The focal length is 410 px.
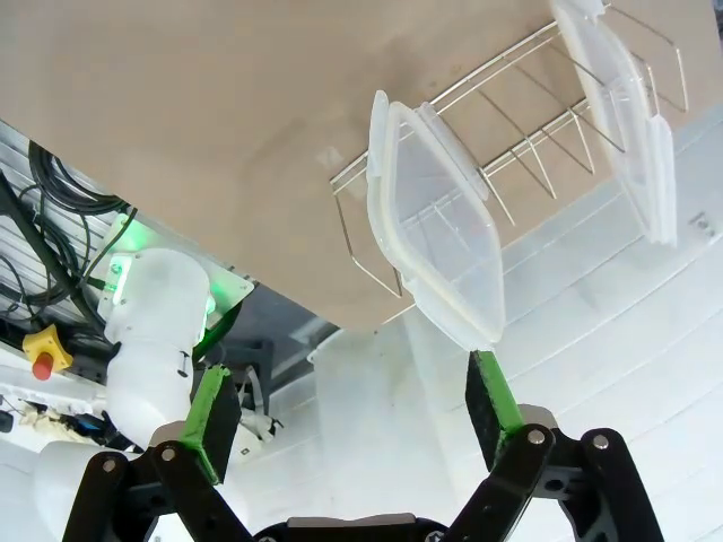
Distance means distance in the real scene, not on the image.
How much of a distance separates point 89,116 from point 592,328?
143.9 centimetres

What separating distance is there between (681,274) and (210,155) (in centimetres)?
139.9

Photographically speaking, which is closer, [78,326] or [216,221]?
[216,221]

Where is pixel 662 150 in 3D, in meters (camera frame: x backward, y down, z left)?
(-0.177, -0.069, -0.163)

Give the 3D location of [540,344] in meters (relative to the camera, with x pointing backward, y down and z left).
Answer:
(-1.375, 0.244, -0.629)

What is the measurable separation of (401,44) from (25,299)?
719mm

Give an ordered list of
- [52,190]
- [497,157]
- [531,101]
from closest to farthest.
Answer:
[531,101] → [497,157] → [52,190]

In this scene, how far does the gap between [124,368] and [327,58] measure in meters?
0.461

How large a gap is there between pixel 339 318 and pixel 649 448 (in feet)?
3.508

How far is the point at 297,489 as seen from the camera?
1.915 metres

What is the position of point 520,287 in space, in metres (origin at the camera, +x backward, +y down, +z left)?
(-1.525, 0.040, -0.602)

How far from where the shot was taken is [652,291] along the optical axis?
113.9 cm

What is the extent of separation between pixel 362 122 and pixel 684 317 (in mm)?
1253

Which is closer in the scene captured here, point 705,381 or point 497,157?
point 497,157

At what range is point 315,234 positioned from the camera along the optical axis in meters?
0.407

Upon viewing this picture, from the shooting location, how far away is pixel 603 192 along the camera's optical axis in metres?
1.403

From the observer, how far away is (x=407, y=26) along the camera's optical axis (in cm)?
26.8

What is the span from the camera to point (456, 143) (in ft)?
1.147

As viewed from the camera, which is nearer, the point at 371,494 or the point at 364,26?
the point at 364,26

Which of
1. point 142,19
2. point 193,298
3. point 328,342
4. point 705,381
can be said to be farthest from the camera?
point 328,342

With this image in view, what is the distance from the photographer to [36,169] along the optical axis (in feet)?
1.325

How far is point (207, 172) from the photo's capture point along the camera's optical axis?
0.334 meters

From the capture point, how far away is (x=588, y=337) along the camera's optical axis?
1252mm
